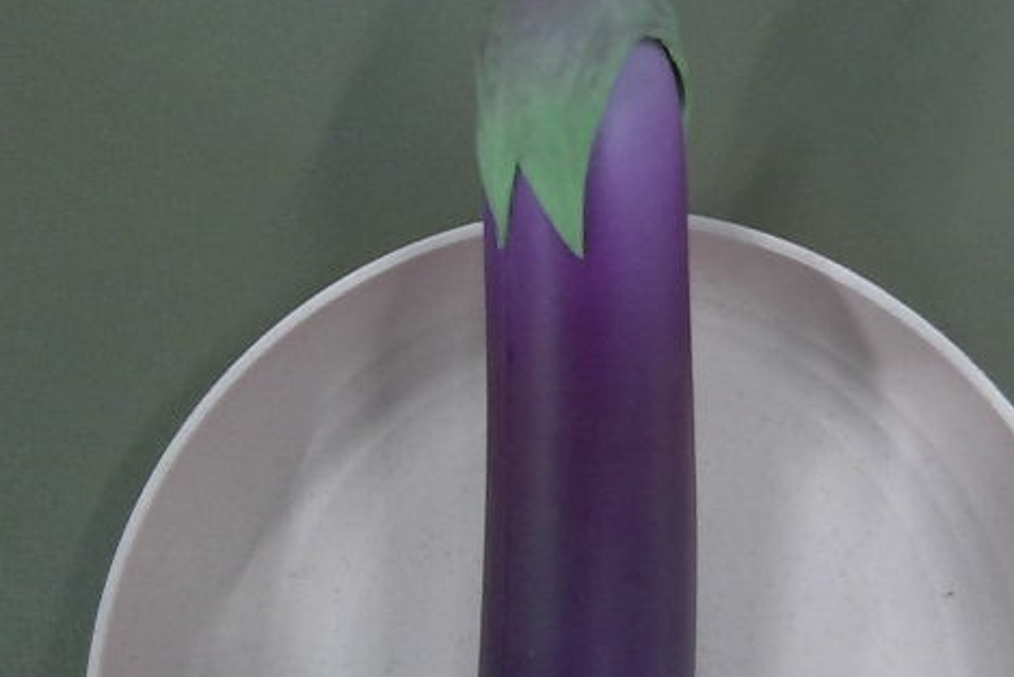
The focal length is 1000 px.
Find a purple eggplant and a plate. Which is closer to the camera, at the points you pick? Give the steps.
Purple eggplant: pixel (589, 589), depth ≈ 16.8 cm
Plate: pixel (911, 624), depth ≈ 20.7 cm
Compare the depths: 16.8 < 20.7
Closer: purple eggplant
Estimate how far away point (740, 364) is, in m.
0.214
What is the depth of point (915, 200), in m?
0.222
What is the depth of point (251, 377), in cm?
19.9
